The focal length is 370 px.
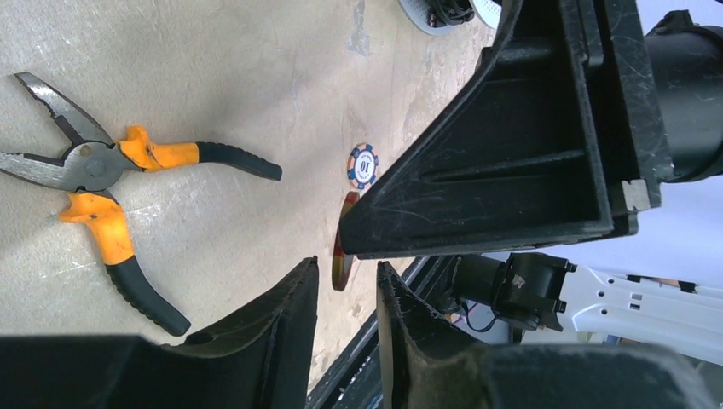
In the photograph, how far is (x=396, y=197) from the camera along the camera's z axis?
12.2cm

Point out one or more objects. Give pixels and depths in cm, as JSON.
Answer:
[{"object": "pliers", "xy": [111, 175], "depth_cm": 16.3}, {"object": "table", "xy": [257, 69], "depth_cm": 22.5}, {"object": "blue-and-orange chip", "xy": [361, 166], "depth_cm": 32.1}]

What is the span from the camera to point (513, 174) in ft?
0.384

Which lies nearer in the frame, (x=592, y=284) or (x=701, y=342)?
(x=701, y=342)

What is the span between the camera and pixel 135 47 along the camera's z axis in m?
0.172

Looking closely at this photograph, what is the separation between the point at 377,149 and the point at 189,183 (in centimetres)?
17.7

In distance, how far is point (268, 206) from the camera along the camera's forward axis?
0.822 ft

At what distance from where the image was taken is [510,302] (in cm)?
42.7

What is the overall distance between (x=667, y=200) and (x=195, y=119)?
678 mm

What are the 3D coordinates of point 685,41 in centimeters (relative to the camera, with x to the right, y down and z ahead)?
(11.1, -5.8, 12.6)

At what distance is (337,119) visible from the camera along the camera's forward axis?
28.9 cm

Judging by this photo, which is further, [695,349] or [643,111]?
[695,349]

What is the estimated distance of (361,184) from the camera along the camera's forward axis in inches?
12.72

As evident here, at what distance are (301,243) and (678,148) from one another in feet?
0.746

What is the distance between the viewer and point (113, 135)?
0.559 ft

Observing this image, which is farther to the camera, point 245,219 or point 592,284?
point 592,284

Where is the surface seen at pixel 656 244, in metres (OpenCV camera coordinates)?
(0.496, 0.063, 0.622)
